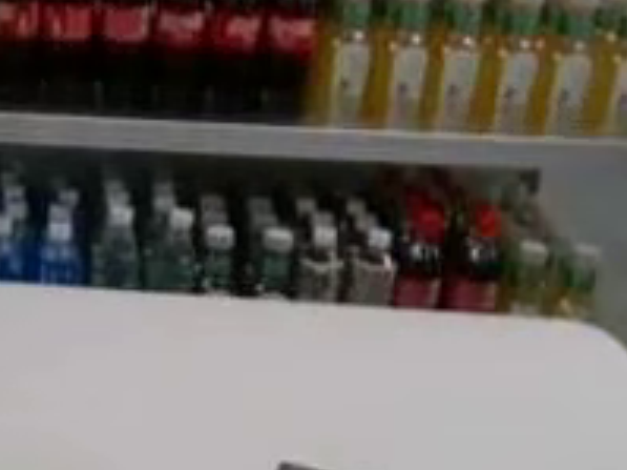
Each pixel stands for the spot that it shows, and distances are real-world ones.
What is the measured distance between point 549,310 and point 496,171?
0.27 m

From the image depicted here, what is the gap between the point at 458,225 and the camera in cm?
153.6

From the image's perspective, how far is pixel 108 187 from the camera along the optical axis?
149.5 cm

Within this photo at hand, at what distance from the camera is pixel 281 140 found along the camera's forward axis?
4.613 feet

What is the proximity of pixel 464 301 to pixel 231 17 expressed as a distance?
0.51m

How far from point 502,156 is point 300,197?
0.29 m

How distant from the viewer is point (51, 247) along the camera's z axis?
4.560 ft

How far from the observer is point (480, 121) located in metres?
1.49

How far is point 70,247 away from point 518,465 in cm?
96.0

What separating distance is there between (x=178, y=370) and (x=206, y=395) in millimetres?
29

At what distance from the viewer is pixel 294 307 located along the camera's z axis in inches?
26.71

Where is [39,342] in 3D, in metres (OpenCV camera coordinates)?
(-0.156, 0.061, 0.580)

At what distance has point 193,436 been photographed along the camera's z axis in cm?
51.8

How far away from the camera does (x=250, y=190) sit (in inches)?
64.44

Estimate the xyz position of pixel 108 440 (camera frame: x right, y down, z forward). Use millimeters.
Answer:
(-100, 100, 500)

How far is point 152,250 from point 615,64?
647 mm

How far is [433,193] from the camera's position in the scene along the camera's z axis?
1.61m

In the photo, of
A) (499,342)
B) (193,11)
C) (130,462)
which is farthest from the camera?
(193,11)

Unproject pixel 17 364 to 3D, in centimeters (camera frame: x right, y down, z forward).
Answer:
(-16.1, 7.1, 55.3)

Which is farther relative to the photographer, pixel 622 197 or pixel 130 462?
pixel 622 197

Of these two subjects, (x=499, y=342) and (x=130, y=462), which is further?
(x=499, y=342)

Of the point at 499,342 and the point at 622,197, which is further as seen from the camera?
the point at 622,197

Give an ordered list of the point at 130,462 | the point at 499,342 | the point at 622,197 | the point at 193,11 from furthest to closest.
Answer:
the point at 622,197, the point at 193,11, the point at 499,342, the point at 130,462
